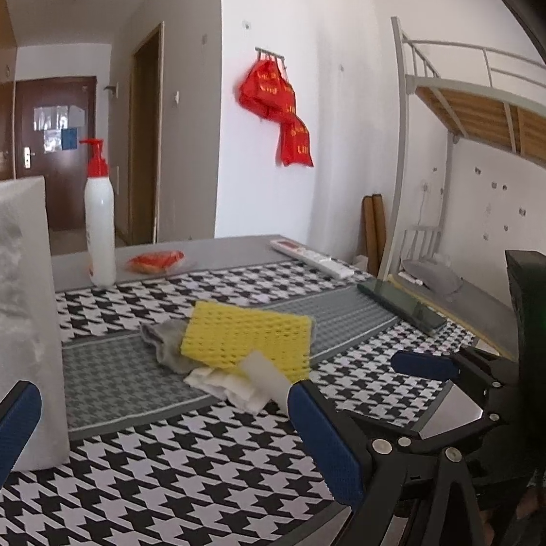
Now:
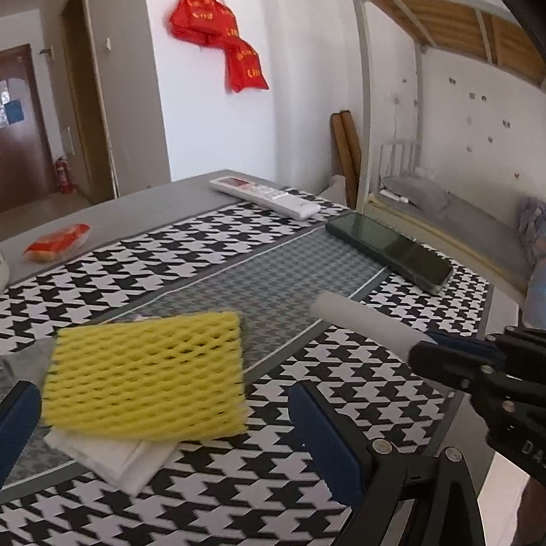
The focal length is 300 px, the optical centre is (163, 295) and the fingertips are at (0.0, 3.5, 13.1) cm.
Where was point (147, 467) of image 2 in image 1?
[262, 398]
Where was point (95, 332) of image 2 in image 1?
[222, 308]
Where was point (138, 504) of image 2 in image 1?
[259, 420]
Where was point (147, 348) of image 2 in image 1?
[255, 323]
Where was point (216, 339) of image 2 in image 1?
[296, 329]
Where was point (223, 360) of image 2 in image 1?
[299, 341]
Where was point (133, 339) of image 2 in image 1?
[247, 317]
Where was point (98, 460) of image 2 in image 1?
[232, 390]
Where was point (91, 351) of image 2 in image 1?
[219, 317]
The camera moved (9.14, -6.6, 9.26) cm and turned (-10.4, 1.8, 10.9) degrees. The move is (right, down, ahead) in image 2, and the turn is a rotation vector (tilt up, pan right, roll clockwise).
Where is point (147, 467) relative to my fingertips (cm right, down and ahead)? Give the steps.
Same point in image 1: (262, 398)
Lens distortion: too large to triangulate
Estimated depth ≈ 14.1 cm
Right of the camera ≈ -0.9 cm
Down from the camera ≈ 9.2 cm
Offset = (right, down, depth) - fingertips = (-0.9, 9.2, 14.1) - (0.0, 3.5, 13.1) = (-0.9, 5.7, 1.0) cm
Between the fingers? no
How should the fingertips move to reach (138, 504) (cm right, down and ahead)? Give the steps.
Same point in image 1: (259, 420)
Lens distortion: too large to triangulate
Estimated depth ≈ 12.5 cm
Right of the camera ≈ -1.3 cm
Down from the camera ≈ 10.6 cm
Offset = (right, down, depth) - fingertips = (-1.3, 10.6, 12.5) - (0.0, 3.5, 13.1) = (-1.3, 7.1, -0.6) cm
Between the fingers? no
